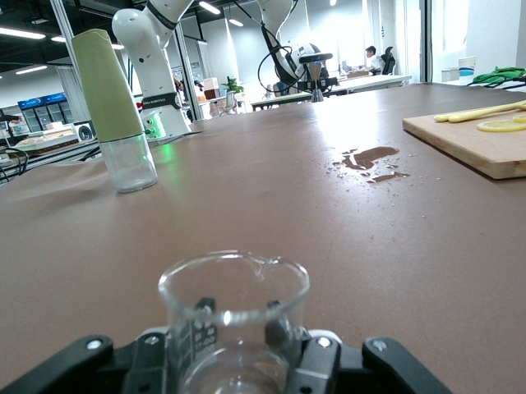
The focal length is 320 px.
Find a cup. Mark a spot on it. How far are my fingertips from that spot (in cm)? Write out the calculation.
Where the fingertips would meet: at (244, 314), depth: about 16.4 cm
Cup: at (234, 303), depth: about 17.2 cm
Ahead = object depth - fingertip depth = 17.2 - 16.4 = 0.8 cm
Right of the fingertips: about -0.6 cm
Down from the fingertips: about -0.3 cm
Total distance = sqrt(ahead^2 + right^2 + down^2) = sqrt(0.8^2 + (-0.6)^2 + (-0.3)^2) = 1.0 cm
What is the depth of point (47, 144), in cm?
170.7
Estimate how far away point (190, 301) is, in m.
0.18
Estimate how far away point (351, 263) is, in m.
0.21
